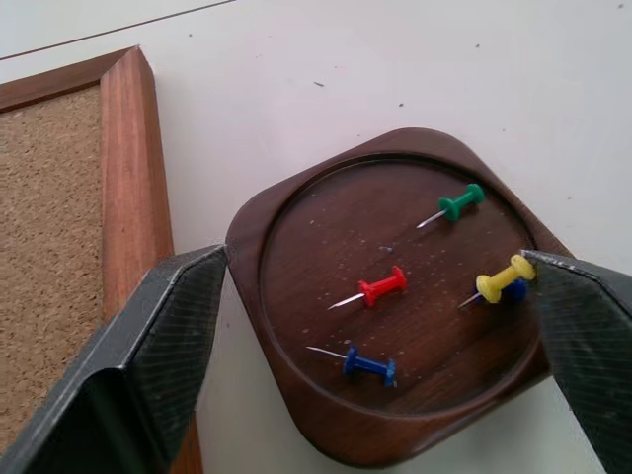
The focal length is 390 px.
**Find the depth of pixel (380, 123). Give it in m. Roughly is fine. Answer in a sentence.**
In camera coordinates, pixel (380, 123) has a depth of 0.16 meters.

**Nearer to camera: pixel (278, 429), or pixel (82, 82)? Answer in a sentence.**
Checking pixel (278, 429) against pixel (82, 82), the one with less depth is pixel (278, 429).

**how far is it the dark brown tray at (296, 420) to pixel (278, 429)
Give it in m. Roughly is fine. Answer in a sentence.**
The real-world distance between the dark brown tray at (296, 420) and pixel (278, 429) is approximately 0.01 meters.

**How far does the camera sit from the dark brown tray at (296, 420)? Give it in m. Roughly is fine. Answer in a sentence.**
Seen from the camera, the dark brown tray at (296, 420) lies at a depth of 0.10 meters.

**Please estimate how far pixel (511, 217) lies from pixel (380, 123). Give it in m. Roughly is fine. Answer in a sentence.**
The direct distance between pixel (511, 217) and pixel (380, 123) works out to 0.06 meters.

**Which has the larger depth value, pixel (514, 291) or pixel (577, 286)? Answer in a sentence.**
Given pixel (514, 291) and pixel (577, 286), the farther one from the lens is pixel (514, 291).

**Pixel (511, 217) — depth? Give it in m. Roughly is fine. Answer in a sentence.**
The distance between the lens and pixel (511, 217) is 0.13 meters.

**How far from the camera would you say pixel (338, 307) is? Give it in m. Roughly is fine. Answer in a sentence.**
Pixel (338, 307) sits 0.12 meters from the camera.

